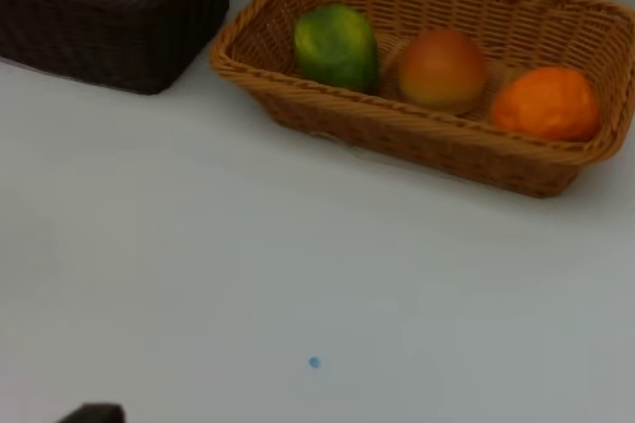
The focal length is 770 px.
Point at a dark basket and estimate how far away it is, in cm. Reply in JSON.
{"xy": [110, 47], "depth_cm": 54.3}
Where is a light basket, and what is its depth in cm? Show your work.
Position in the image: (413, 136)
Opposite edges: (239, 12), (633, 115)
Apparent size = sqrt((633 - 239)^2 + (115 - 12)^2) = 407 px
Actual size ≈ 28.2 cm
Distance from the camera = focal length * actual size / apparent size = 770 * 28.2 / 407 = 53.4 cm
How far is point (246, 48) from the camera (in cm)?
54.5
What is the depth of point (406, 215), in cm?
51.8
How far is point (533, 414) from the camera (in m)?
0.42
